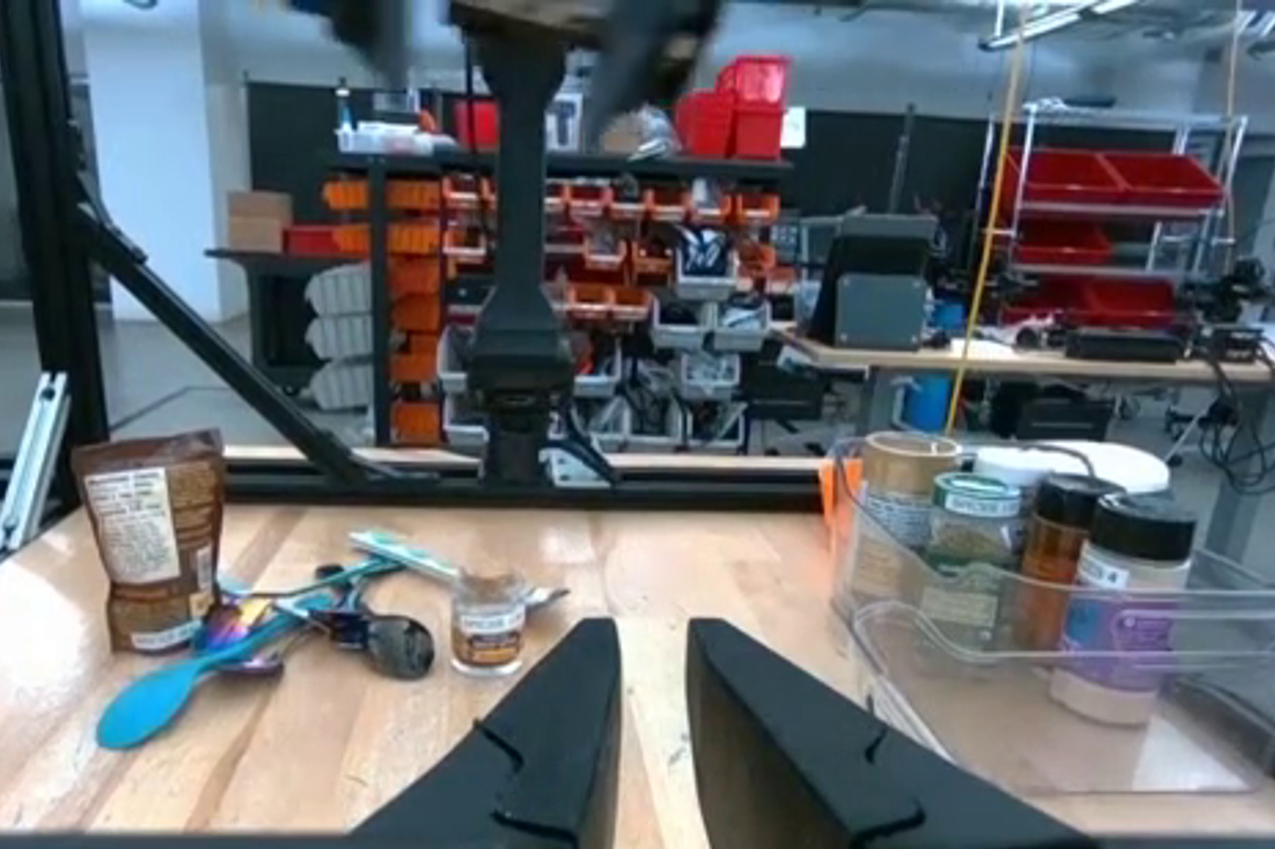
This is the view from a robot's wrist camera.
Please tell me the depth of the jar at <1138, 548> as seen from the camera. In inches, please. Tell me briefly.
Along the camera's viewing axis, the jar at <1138, 548> is 16.6in out.
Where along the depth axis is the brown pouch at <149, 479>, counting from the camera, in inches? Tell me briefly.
The distance between the lens and the brown pouch at <149, 479> is 18.4in.
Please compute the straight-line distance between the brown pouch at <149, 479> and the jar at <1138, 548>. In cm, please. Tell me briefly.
Measured point to point, the brown pouch at <149, 479> and the jar at <1138, 548> are 49.6cm apart.
